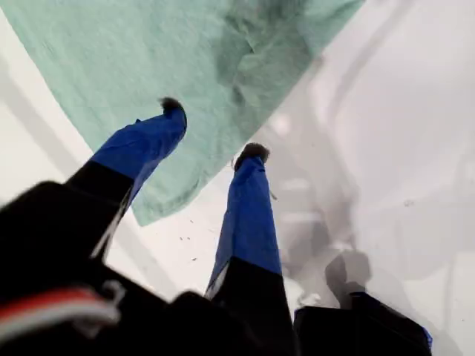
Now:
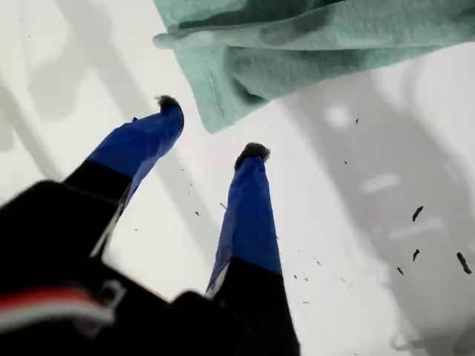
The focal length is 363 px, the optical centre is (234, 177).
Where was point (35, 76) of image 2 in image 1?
out of view
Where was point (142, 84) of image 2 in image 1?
[26, 98]
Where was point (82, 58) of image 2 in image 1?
out of view
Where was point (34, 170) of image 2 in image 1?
out of view
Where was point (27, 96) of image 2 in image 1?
out of view
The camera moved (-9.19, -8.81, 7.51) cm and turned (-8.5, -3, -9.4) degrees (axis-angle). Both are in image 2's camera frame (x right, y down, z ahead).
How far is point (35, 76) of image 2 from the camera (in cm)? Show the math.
Same point in image 1: out of view, so can't triangulate
Depth ≈ 30.8 cm
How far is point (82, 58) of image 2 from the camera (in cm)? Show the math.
Same point in image 1: out of view, so can't triangulate
Depth ≈ 27.5 cm
